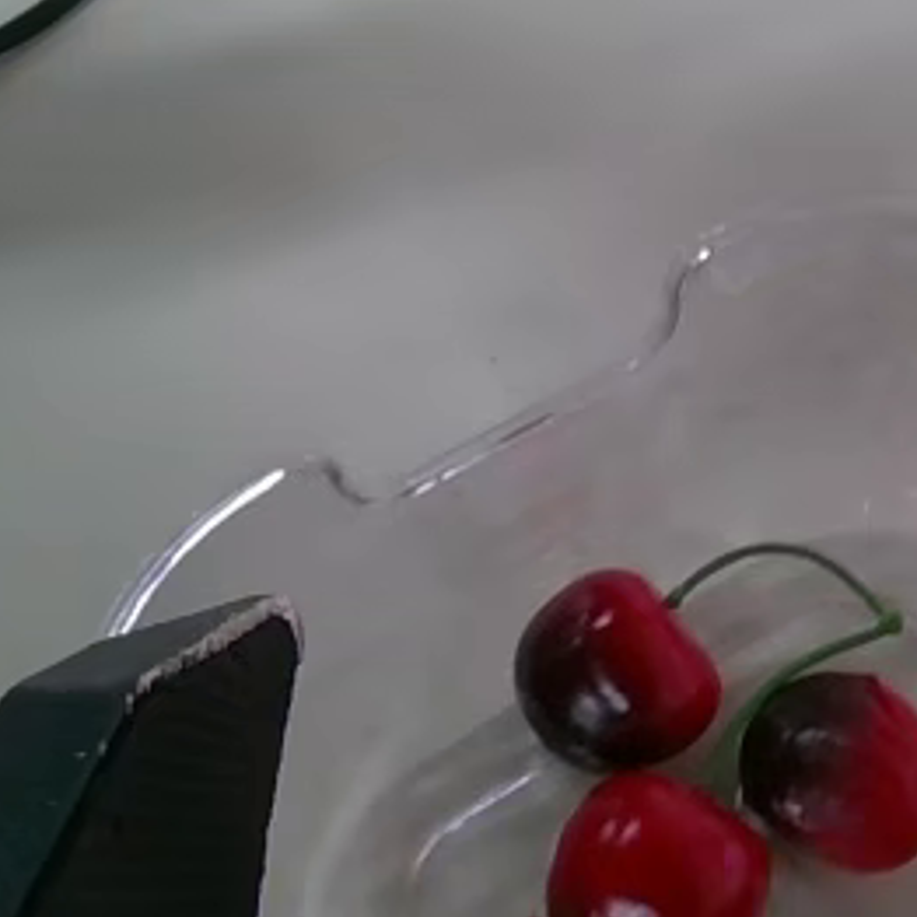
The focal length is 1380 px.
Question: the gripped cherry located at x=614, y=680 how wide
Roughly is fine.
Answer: 3 centimeters

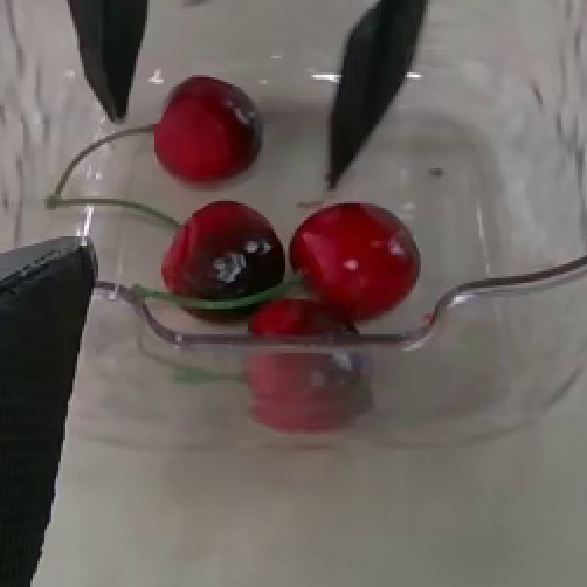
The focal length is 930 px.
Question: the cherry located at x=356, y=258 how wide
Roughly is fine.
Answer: 3 centimeters

